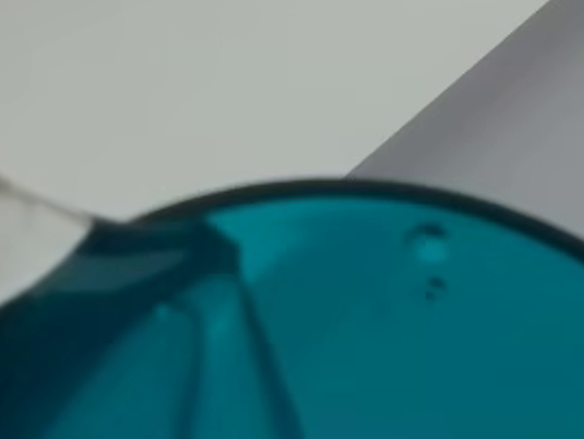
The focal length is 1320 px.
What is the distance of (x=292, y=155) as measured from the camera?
0.384m

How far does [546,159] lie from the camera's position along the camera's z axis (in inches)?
18.41

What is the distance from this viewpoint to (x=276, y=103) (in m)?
0.362

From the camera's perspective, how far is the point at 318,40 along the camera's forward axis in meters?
0.357

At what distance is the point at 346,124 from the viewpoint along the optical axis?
1.295 ft

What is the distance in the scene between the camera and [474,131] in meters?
0.468

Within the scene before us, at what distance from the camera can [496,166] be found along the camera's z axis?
465 mm

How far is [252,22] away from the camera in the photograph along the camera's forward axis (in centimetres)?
33.3
